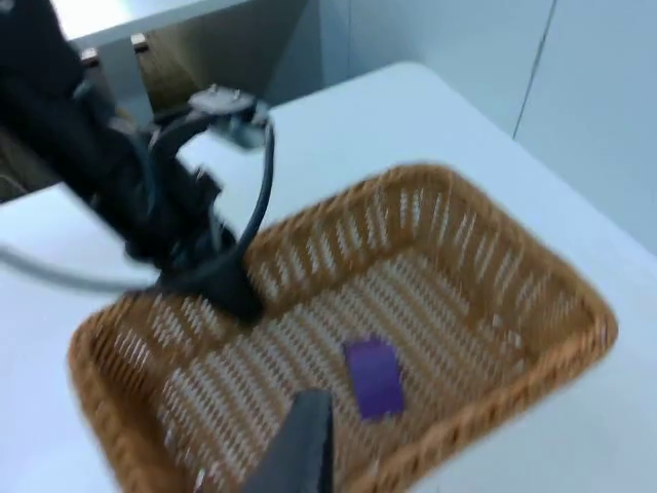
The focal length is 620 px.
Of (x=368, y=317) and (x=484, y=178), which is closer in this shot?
(x=368, y=317)

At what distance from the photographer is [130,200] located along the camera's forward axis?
365 millimetres

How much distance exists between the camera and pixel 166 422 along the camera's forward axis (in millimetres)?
506

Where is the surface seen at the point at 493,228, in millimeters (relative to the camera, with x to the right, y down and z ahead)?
(138, -30, 523)

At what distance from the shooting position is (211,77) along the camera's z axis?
6.314 ft

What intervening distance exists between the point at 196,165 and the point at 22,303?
0.851ft

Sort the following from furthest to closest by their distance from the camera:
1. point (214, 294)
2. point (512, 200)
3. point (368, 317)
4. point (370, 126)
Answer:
1. point (370, 126)
2. point (512, 200)
3. point (368, 317)
4. point (214, 294)

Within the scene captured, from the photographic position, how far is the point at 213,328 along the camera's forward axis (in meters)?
0.524

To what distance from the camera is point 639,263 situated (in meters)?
0.691

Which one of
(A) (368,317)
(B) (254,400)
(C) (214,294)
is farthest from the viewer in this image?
(A) (368,317)

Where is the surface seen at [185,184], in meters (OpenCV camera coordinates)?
(-0.087, -0.049, 0.386)

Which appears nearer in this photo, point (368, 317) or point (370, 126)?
point (368, 317)

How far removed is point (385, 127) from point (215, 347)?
0.423 meters

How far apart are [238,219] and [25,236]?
0.238 metres

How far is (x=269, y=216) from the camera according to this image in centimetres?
73.3

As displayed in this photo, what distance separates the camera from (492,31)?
80.9cm

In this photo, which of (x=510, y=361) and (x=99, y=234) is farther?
(x=99, y=234)

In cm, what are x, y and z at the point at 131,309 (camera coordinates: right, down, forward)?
(-14.4, 3.3, 46.4)

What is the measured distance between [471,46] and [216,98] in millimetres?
563

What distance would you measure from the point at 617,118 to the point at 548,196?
0.376 ft

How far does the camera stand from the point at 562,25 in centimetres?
70.5

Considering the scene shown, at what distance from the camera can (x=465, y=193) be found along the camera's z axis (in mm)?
543

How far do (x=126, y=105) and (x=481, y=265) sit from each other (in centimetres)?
75.6
